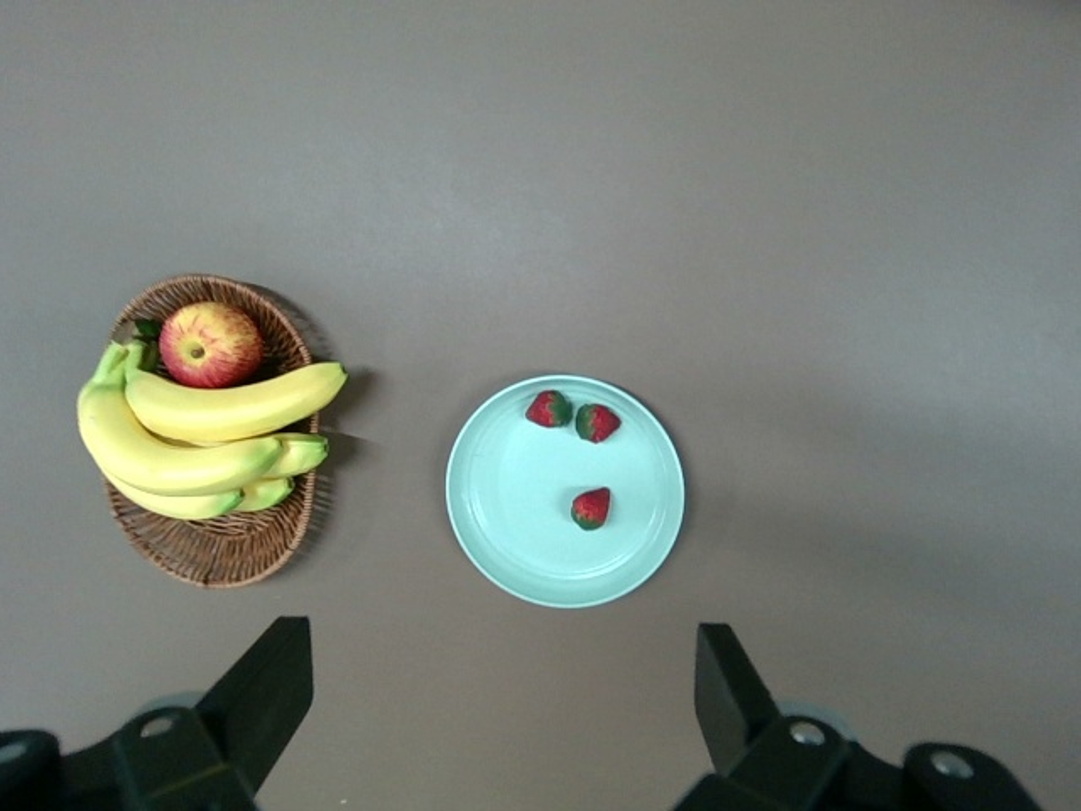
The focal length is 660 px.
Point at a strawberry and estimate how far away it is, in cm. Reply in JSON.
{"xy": [549, 409], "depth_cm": 52.7}
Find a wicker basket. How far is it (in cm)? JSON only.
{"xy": [230, 549], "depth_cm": 60.6}
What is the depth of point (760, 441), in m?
0.54
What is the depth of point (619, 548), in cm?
56.3
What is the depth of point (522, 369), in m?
0.56
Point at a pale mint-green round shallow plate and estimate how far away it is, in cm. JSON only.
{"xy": [516, 472], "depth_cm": 56.9}
